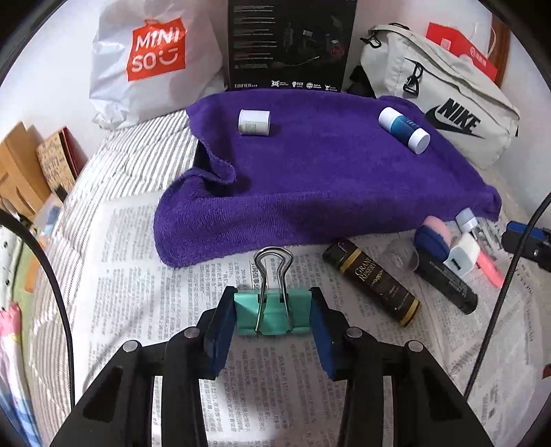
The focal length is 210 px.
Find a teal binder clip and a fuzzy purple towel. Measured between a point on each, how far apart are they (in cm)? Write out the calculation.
Teal binder clip: pixel (267, 311), depth ≈ 10.5 cm
Fuzzy purple towel: pixel (328, 174), depth ≈ 18.1 cm
Difference across the image ≈ 11.0 cm
Depth difference = 18.1 - 10.5 = 7.6 cm
Total distance = √(difference across the image² + depth difference²) = √(11.0² + 7.6²) = 13.4 cm
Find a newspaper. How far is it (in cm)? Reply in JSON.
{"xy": [272, 394], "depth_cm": 9.2}
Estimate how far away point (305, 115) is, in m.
0.243
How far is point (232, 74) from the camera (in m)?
0.276
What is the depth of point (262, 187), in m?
0.169
